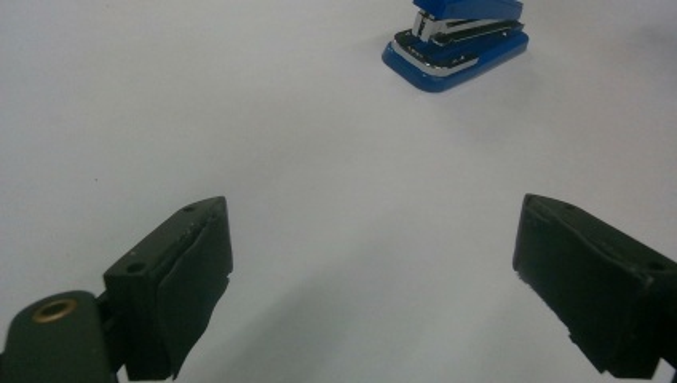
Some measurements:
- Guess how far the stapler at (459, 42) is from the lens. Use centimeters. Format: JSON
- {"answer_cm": 25.6}
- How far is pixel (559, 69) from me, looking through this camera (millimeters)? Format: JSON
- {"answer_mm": 287}
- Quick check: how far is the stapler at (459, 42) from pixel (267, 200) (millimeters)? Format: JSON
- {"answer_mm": 190}
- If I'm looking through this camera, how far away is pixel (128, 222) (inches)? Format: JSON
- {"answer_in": 6.0}
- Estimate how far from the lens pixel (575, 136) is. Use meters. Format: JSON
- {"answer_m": 0.234}
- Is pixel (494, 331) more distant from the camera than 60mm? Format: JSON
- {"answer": true}
